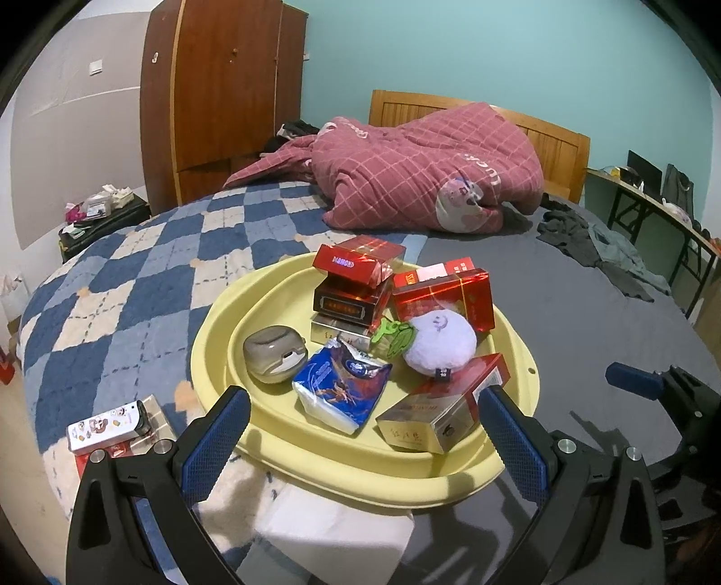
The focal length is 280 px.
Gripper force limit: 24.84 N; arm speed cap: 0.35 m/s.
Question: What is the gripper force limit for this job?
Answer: 24.84 N

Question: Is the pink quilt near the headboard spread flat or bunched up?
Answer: Bunched up

Question: Along the optical axis, what's the offset from the white box located at (338,527) to the grey case located at (275,353), in inches?
Answer: 2.7 inches.

Question: Please verify whether the lens is less than 19 inches from the wardrobe located at (216,90).
Answer: No.

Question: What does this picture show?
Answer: A yellow basin holding small boxes, a blue packet and a purple plush sits on a bed in a bedroom, with black and blue gripper parts in the foreground.

Question: what is distance of the pink quilt located at (415,179) to the camera
Give it in inches.
Answer: 18.2 inches.

Question: What's the distance from my viewpoint to the blue tissue pack located at (342,386), in inches?
Answer: 7.5 inches.

